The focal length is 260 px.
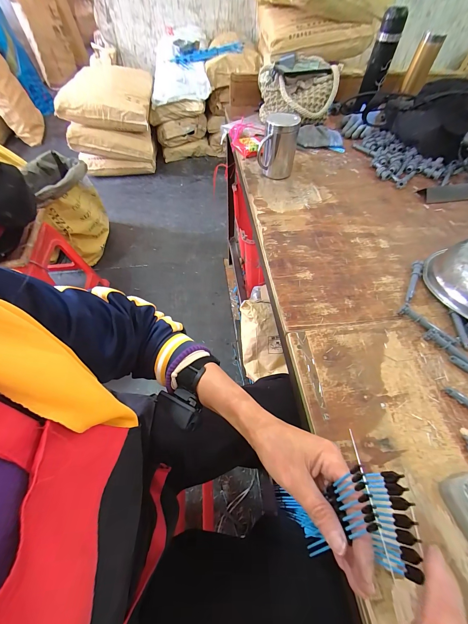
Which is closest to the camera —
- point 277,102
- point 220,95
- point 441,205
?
point 441,205

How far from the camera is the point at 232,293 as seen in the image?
147.2 cm

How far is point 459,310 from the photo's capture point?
426 millimetres

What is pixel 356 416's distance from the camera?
34.1 centimetres

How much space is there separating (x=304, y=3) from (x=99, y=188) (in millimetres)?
1832

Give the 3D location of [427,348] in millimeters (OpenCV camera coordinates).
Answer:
(303, 57, 400)

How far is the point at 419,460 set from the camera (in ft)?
1.04

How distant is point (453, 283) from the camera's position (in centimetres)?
43.3

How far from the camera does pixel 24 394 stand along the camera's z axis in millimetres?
173

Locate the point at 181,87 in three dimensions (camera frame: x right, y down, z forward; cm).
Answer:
(-44.8, -192.5, 218.9)

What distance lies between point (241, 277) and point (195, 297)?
28.9 centimetres

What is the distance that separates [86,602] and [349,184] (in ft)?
2.72

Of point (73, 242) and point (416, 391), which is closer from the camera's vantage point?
point (416, 391)

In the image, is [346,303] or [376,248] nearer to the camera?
[346,303]

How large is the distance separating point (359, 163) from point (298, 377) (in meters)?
0.67

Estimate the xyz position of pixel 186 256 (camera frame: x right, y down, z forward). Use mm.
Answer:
(-324, -375, 1735)

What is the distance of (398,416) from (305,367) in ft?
0.44

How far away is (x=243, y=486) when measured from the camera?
3.106 ft

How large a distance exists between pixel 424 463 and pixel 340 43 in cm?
210.3

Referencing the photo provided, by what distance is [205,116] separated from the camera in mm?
2351

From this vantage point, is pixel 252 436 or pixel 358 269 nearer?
pixel 252 436

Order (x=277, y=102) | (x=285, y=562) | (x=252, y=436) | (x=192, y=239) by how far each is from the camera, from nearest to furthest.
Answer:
(x=252, y=436), (x=285, y=562), (x=277, y=102), (x=192, y=239)

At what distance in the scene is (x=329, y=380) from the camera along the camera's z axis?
36.8 cm
